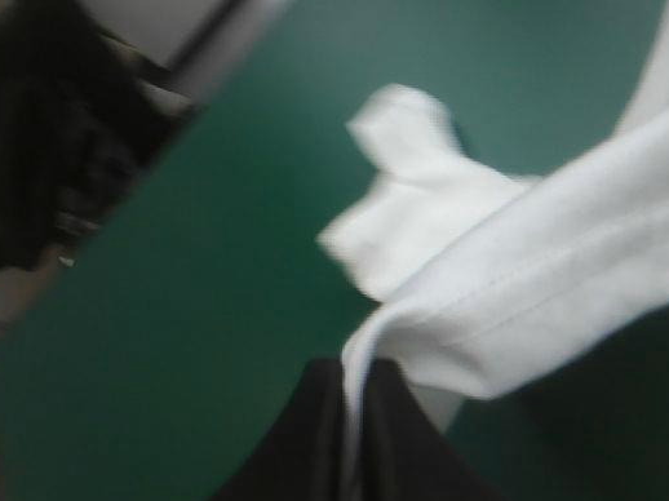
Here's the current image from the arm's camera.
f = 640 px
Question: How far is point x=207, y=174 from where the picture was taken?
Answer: 58.3 cm

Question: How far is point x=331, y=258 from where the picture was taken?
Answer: 48.1 cm

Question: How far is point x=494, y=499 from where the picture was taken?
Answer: 7.4 cm

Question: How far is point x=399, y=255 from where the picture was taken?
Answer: 43.8 cm

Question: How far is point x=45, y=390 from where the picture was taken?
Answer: 61.8 cm

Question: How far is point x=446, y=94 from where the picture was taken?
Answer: 46.3 cm

